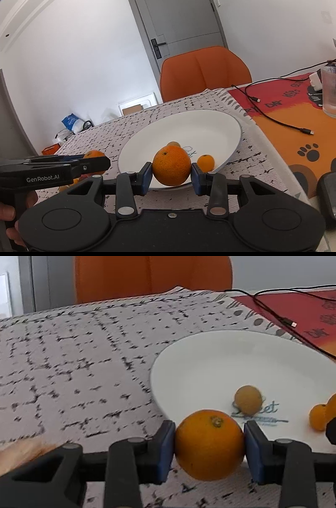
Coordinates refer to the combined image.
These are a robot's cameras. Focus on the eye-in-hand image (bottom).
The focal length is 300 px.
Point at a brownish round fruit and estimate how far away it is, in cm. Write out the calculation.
Position in the image: (248, 400)
Edge pixels: (238, 389), (259, 410)
Span in pixels = √((259 − 238)² + (410 − 389)²) = 30 px
Real span ≈ 2.8 cm
Depth = focal length × real span ÷ span in pixels = 300 × 2.8 ÷ 30 = 28.0 cm
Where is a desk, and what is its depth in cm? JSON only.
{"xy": [33, 361], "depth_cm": 30.9}
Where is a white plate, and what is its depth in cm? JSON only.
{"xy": [234, 357], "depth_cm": 34.1}
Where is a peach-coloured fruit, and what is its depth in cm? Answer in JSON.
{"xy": [9, 460], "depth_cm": 17.0}
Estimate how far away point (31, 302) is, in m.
1.434
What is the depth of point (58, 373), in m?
0.299
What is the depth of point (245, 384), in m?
0.321
